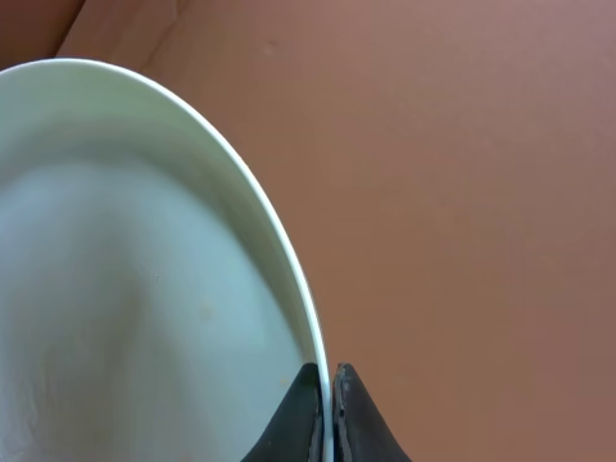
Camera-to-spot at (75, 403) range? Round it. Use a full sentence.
The picture puts the spot at (75, 403) at a depth of 15 centimetres.
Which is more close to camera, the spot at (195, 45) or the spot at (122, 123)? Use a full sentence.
Of the spot at (122, 123) and the spot at (195, 45), the one nearer the lens is the spot at (122, 123).
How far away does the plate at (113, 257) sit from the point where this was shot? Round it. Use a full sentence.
The range from the camera to the plate at (113, 257) is 14 centimetres.
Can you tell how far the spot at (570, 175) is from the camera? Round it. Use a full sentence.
The spot at (570, 175) appears at a camera distance of 36 centimetres.
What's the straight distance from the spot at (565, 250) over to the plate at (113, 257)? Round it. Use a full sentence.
The actual distance between the spot at (565, 250) and the plate at (113, 257) is close to 37 centimetres.
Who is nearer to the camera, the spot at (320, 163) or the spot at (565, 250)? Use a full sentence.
Of the spot at (565, 250) and the spot at (320, 163), the one nearer the lens is the spot at (565, 250).
